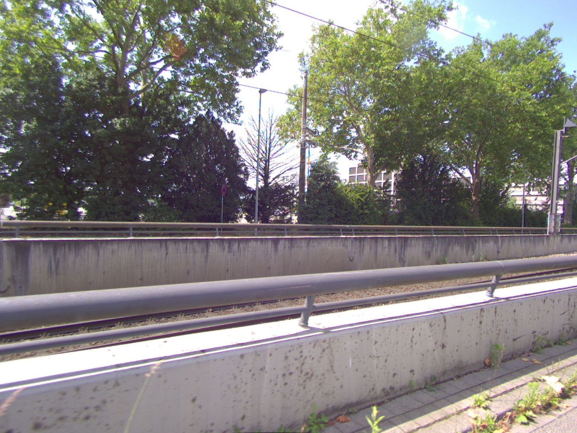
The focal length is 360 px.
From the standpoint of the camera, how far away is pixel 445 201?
33.6 metres

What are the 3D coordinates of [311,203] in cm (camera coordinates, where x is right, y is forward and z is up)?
(162, 2504, 86)

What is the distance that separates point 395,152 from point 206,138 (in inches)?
644

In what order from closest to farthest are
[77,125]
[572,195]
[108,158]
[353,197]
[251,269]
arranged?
[251,269], [77,125], [108,158], [353,197], [572,195]

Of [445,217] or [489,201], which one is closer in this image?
[445,217]

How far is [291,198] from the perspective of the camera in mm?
24257

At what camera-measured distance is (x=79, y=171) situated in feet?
57.3

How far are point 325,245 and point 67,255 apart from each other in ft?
25.5

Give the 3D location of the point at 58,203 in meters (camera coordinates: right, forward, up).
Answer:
(-11.53, 17.37, 0.63)

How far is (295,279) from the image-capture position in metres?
11.2

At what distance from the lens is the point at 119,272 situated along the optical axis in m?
8.85

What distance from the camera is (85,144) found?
697 inches

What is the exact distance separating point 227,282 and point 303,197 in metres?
16.2

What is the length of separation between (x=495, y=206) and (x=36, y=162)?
40279mm

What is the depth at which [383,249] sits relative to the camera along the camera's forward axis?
14.1 meters

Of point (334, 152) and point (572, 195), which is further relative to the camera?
point (572, 195)

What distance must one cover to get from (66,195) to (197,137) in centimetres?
757

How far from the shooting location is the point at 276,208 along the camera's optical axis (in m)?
25.5

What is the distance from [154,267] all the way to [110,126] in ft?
34.4

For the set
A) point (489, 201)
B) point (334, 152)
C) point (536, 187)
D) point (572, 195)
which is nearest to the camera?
point (334, 152)

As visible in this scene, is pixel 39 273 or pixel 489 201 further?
pixel 489 201

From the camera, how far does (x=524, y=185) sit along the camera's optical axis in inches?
1825

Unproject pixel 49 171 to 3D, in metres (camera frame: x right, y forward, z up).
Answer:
(-11.55, 16.78, 2.07)
